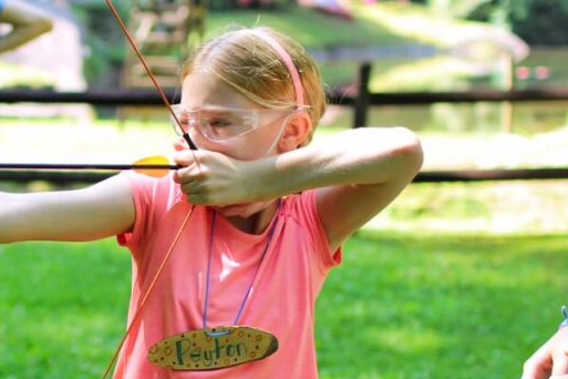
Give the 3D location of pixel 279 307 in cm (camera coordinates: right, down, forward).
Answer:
(-1, 19, 192)

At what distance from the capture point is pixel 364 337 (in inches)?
213

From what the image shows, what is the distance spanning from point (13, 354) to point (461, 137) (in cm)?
821

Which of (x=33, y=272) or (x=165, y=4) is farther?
(x=165, y=4)

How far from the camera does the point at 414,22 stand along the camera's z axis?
2752 centimetres

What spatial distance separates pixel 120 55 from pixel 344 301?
14535 millimetres

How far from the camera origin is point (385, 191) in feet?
6.46

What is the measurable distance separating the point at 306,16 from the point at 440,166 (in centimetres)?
1704

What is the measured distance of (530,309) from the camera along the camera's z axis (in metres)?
6.01

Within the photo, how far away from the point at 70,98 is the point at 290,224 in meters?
5.11

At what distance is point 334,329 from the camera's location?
217 inches

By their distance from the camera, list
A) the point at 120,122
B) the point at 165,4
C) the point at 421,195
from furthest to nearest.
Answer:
1. the point at 165,4
2. the point at 120,122
3. the point at 421,195

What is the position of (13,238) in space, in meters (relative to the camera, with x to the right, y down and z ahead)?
(-0.40, 0.07, 1.76)

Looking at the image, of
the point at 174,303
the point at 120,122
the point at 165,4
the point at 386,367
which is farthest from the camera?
the point at 165,4

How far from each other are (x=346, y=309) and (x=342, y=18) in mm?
21847

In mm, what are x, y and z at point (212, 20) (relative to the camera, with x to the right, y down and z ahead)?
(-1445, -3387, 24001)

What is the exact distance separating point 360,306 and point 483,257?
1.56 meters

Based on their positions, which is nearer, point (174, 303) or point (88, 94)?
point (174, 303)

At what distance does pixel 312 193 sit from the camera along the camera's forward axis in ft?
6.75

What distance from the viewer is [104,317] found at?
18.5ft

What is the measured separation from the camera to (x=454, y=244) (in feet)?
25.2

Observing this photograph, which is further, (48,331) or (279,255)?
(48,331)

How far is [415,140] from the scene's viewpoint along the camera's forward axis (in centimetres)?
191
